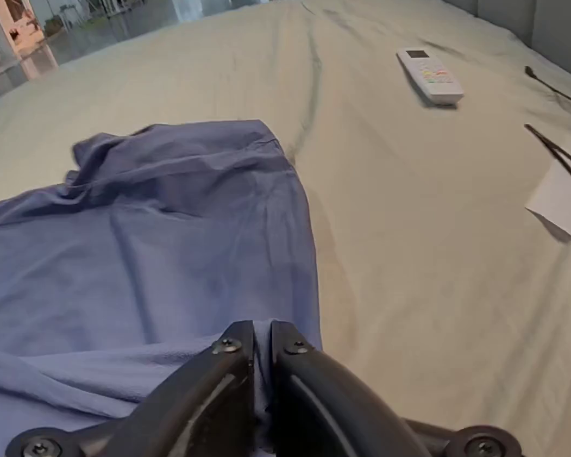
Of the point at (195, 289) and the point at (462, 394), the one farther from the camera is the point at (195, 289).
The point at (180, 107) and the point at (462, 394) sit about 40.4 cm from each other.
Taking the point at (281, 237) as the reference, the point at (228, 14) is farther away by 43.9 cm.
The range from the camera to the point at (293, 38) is 45.5 cm.
